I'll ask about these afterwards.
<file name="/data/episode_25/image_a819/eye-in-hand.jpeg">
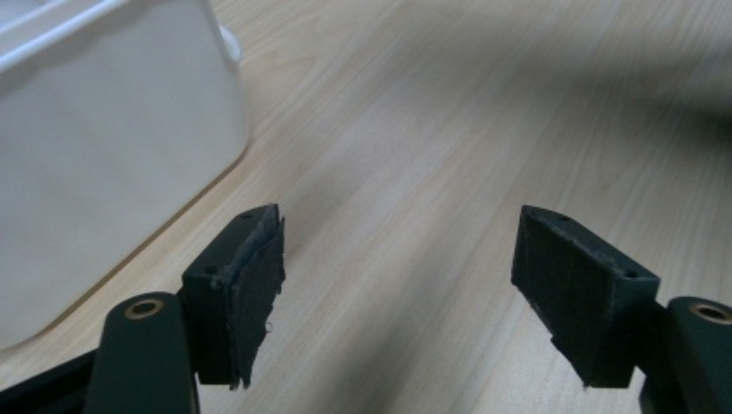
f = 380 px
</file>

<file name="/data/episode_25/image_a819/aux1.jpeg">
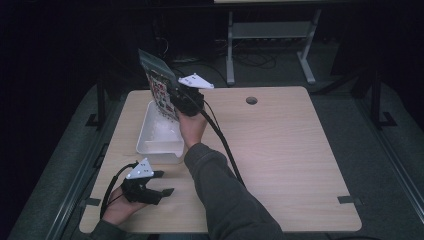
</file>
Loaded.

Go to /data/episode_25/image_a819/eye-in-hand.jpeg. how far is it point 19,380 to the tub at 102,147 about 3.5 inches
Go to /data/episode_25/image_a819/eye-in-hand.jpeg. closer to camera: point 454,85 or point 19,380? point 19,380
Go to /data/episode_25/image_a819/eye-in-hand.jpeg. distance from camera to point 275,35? about 8.9 inches
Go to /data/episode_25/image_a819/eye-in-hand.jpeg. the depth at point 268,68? about 8.3 inches
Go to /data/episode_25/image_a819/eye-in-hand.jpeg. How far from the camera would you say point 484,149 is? about 7.4 inches
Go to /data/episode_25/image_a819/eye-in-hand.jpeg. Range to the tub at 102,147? about 4.2 inches
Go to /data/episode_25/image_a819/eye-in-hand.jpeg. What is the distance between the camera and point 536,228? about 3.5 inches
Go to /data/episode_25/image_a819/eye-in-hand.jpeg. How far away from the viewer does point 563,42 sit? about 9.2 inches
